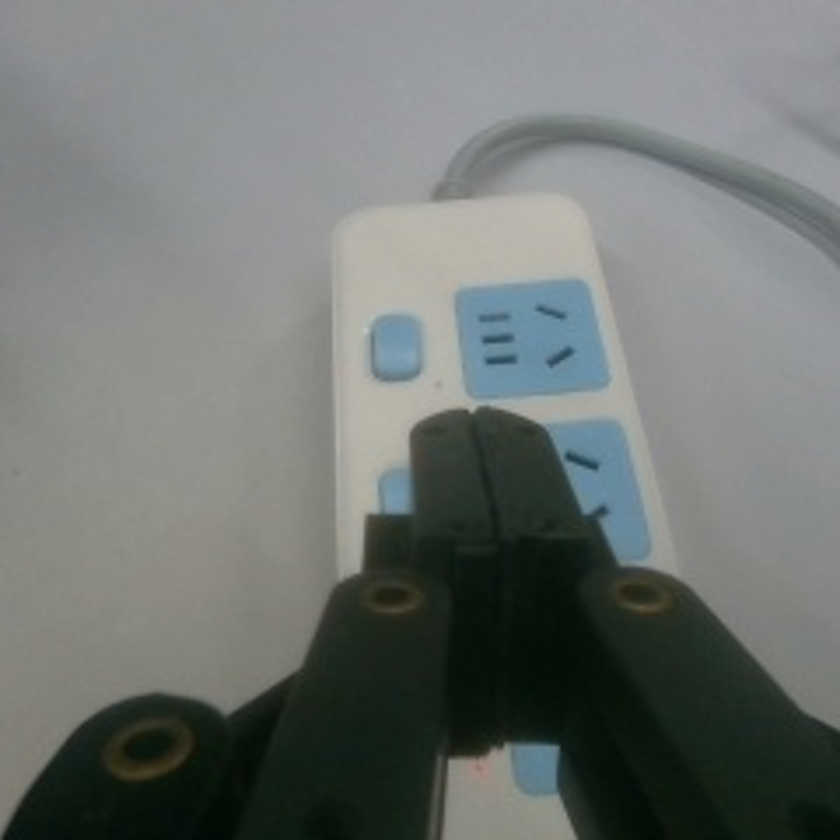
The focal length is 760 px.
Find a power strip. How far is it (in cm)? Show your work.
Position in the image: (474, 323)
Edges: (338, 389), (628, 384)
Size in the image = sqrt((628 - 338)**2 + (389 - 384)**2) = 290 px
True size ~ 6.9 cm
Distance = focal length * true size / size in the image = 760 * 6.9 / 290 = 18.1 cm
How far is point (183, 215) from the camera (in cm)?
25.6
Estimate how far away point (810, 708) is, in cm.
16.8
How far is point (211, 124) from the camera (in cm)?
27.9
